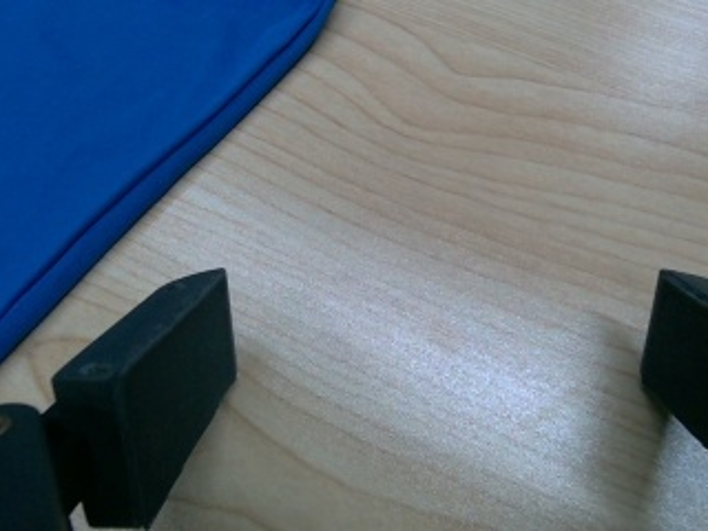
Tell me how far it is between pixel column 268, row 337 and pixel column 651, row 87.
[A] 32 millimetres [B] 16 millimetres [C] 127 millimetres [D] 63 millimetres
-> [C]
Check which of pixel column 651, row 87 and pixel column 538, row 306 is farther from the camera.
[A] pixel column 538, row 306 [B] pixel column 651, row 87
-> [B]
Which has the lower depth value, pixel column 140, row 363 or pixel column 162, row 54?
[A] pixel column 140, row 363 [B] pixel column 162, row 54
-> [A]
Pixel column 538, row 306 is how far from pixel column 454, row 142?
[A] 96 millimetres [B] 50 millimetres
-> [B]
